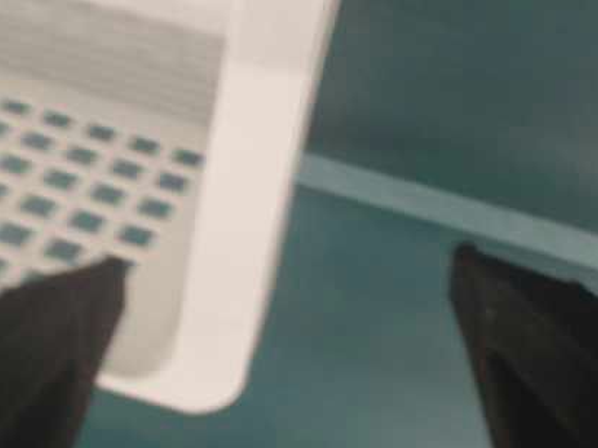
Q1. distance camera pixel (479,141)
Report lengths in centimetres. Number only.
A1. 31.1

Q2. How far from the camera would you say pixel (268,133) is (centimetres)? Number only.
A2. 18.7

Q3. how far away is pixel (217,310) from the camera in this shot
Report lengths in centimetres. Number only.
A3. 21.2

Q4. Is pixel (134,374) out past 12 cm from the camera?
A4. Yes.

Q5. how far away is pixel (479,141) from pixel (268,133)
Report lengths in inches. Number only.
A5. 5.5

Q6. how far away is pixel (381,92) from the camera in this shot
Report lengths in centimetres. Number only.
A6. 31.0

